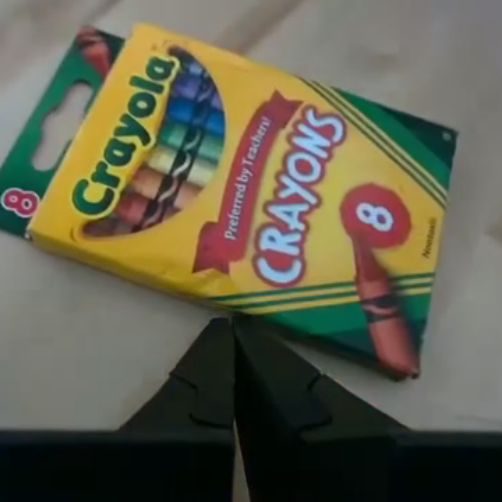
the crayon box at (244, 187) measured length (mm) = 110
